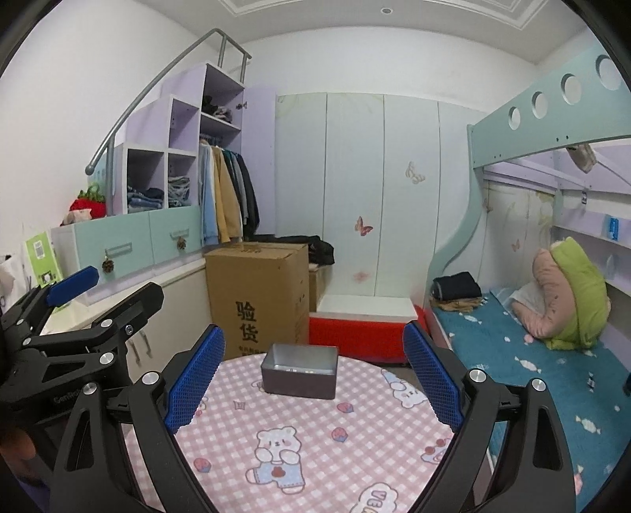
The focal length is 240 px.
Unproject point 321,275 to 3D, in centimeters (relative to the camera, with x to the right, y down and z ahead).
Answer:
(6.6, 8.5, 162.5)

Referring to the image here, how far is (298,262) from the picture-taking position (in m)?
1.18

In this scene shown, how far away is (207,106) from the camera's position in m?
1.22

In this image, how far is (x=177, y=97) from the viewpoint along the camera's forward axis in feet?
2.92

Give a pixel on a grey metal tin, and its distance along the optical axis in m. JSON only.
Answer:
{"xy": [299, 375], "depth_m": 0.418}

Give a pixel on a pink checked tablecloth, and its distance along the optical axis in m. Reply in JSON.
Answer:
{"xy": [315, 434], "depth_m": 0.340}

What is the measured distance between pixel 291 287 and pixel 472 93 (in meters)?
1.91

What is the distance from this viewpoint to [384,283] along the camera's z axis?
5.640ft

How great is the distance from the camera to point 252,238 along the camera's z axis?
1673mm

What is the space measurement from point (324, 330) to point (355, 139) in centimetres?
128.4

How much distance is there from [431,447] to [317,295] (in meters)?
1.28

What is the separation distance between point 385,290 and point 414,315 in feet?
1.20

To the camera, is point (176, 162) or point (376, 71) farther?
point (376, 71)

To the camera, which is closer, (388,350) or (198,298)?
(198,298)

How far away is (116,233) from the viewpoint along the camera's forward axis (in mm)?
707

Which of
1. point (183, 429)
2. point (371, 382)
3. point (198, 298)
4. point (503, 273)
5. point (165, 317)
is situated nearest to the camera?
point (183, 429)

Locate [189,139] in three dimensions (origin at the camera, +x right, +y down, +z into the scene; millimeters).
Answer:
(-687, -695, 1131)

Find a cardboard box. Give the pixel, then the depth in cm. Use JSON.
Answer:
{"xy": [258, 296], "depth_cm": 110.4}

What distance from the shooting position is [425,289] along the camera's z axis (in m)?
1.65

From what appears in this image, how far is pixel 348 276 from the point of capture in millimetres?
1767
